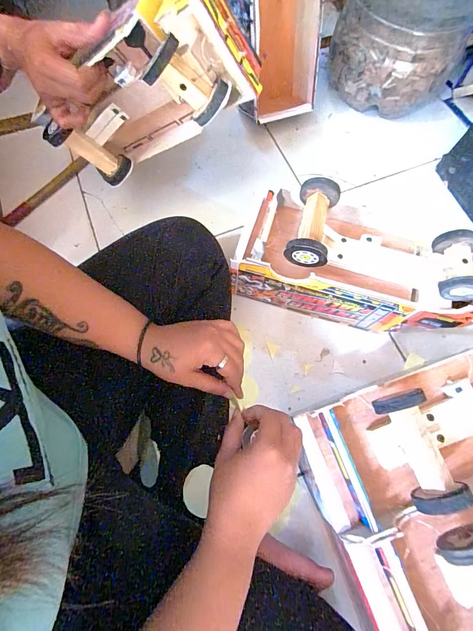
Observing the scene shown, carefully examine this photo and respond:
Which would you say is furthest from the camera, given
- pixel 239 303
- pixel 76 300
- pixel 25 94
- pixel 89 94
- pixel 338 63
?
pixel 25 94

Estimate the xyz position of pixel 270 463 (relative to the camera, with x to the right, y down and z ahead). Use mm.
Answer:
(28, 123, 287)

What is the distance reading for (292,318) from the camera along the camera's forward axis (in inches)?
21.30

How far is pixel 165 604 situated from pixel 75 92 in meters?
0.499

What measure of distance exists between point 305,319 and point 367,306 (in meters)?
0.112

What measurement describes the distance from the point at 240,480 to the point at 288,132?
26.09 inches

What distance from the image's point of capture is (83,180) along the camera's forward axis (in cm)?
60.3

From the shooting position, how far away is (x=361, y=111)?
0.679 m

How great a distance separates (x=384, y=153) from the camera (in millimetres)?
650

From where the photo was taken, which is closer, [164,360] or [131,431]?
[164,360]

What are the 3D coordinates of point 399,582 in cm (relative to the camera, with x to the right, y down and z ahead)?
(15.7, 25.5, 33.9)

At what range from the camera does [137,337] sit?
0.343m

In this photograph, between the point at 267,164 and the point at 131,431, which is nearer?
the point at 131,431

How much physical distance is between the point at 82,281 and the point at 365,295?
340mm

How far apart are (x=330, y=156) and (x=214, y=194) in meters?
0.259

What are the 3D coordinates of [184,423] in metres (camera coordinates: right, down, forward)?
(-0.071, 0.143, 0.447)

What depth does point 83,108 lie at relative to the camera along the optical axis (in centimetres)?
37.1

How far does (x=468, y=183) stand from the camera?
1.915 feet

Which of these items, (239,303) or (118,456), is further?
(239,303)

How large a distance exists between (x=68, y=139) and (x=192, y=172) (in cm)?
25.3

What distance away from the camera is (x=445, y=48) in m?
0.533

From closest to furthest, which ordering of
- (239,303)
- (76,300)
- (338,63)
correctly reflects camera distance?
1. (76,300)
2. (239,303)
3. (338,63)

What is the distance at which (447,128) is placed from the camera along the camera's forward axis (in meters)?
0.681
